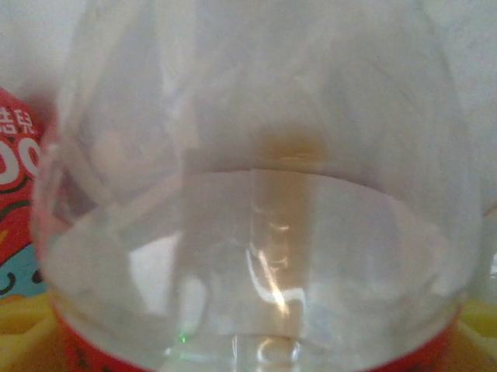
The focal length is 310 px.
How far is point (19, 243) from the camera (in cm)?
9.0
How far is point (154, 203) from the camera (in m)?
0.108
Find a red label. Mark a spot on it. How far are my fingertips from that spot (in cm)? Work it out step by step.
Where the fingertips would meet: pixel (251, 294), depth: about 9.4 cm
Red label: pixel (15, 194), depth: about 9.1 cm
Ahead = object depth - fingertip depth = 9.1 - 9.4 = -0.3 cm
Right of the fingertips: about -7.1 cm
Down from the fingertips: about -3.1 cm
Straight-line distance = sqrt(ahead^2 + right^2 + down^2) = sqrt((-0.3)^2 + (-7.1)^2 + (-3.1)^2) = 7.8 cm
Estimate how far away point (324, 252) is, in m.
0.092
